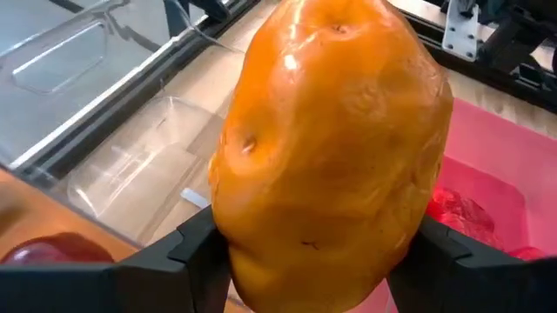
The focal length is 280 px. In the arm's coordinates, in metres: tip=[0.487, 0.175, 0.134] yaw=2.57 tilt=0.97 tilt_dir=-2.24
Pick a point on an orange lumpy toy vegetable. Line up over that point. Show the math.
Orange lumpy toy vegetable: pixel (324, 169)
Spot straight below the gripper: (306, 207)
Offset right in the image ≈ -0.007 m, ignoring height (the point only appears right of the landing spot because of the viewpoint)
Offset up in the image ≈ -0.015 m, ignoring height (the point only appears above the landing spot because of the viewpoint)
Image right, in the arm's axes = (cos(yaw), sin(yaw)) = (cos(2.57), sin(2.57)) = (-0.841, 0.541)
Image up, in the arm's axes = (-sin(yaw), cos(yaw)) = (-0.541, -0.841)
Move = offset right * image right + offset up * image up = -0.007 * (-0.841, 0.541) + (-0.015) * (-0.541, -0.841) = (0.014, 0.009) m
Goal = tip + move = (0.487, 0.175) + (0.014, 0.009) = (0.501, 0.184) m
Distance to move = sqrt(0.014^2 + 0.009^2) = 0.017 m
Lined up before moving (within 0.02 m)? 0.017 < 0.02, so yes
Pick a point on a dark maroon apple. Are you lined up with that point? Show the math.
Dark maroon apple: pixel (66, 247)
Spot straight below the gripper: (306, 207)
Offset right in the image ≈ -0.122 m
Offset up in the image ≈ 0.003 m
Image right, in the arm's axes = (cos(yaw), sin(yaw)) = (cos(2.57), sin(2.57)) = (-0.841, 0.541)
Image up, in the arm's axes = (-sin(yaw), cos(yaw)) = (-0.541, -0.841)
Move = offset right * image right + offset up * image up = -0.122 * (-0.841, 0.541) + 0.003 * (-0.541, -0.841) = (0.101, -0.069) m
Goal = tip + move = (0.487, 0.175) + (0.101, -0.069) = (0.588, 0.106) m
Distance to move = sqrt(0.101^2 + (-0.069)^2) = 0.122 m
Lined up (within 0.02 m)? 0.122 >= 0.02, so no
